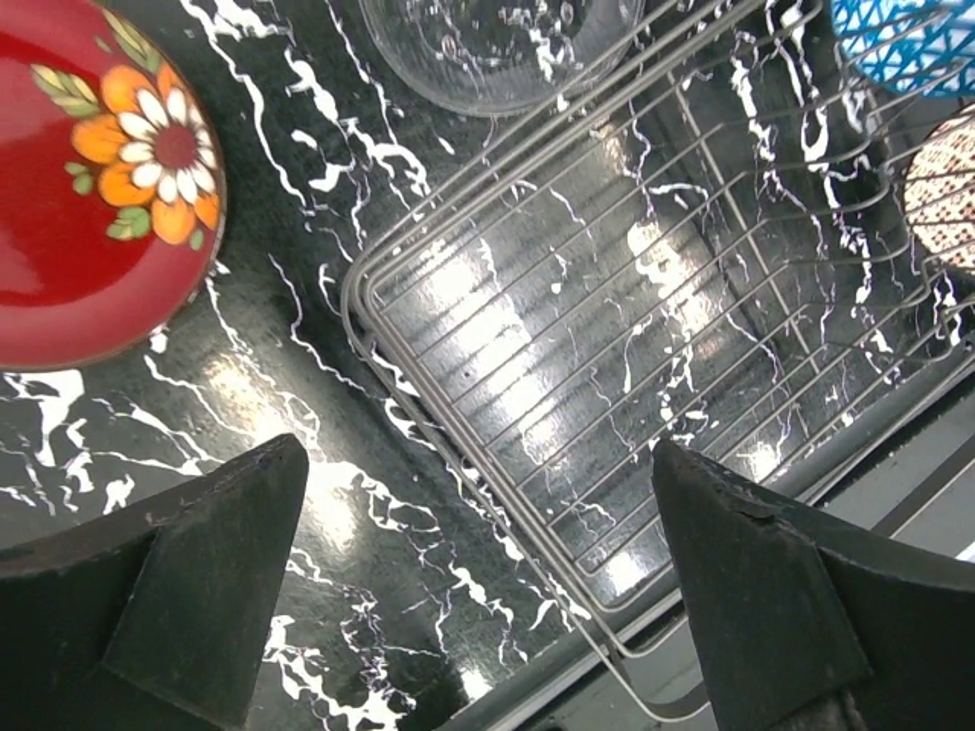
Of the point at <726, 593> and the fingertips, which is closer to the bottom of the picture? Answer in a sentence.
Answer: The point at <726, 593> is closer to the bottom edge than the fingertips.
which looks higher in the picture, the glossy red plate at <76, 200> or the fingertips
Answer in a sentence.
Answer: In the picture, the glossy red plate at <76, 200> appears higher than the fingertips.
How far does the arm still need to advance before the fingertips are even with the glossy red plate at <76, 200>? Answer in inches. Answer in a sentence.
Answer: For the fingertips to be even with the glossy red plate at <76, 200>, the arm must advance 5.4 inches.
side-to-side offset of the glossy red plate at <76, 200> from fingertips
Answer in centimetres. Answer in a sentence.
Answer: Relative to the jaws, the side-to-side position of the glossy red plate at <76, 200> is 17.8 centimetres to the left.
